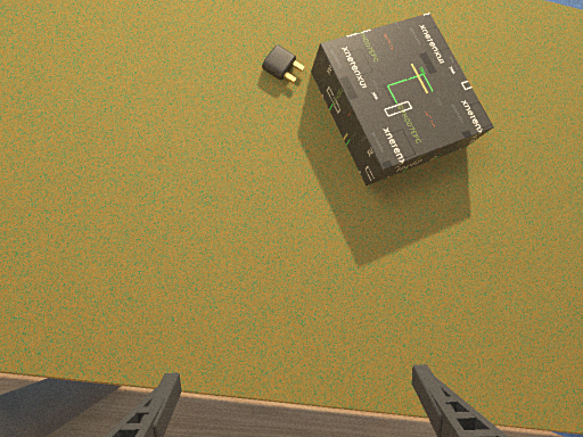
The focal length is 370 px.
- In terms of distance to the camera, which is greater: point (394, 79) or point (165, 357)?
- Point (394, 79)
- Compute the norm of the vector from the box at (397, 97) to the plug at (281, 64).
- 156 mm
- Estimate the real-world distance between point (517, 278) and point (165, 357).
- 444 mm
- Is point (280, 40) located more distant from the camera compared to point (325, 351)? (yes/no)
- Yes
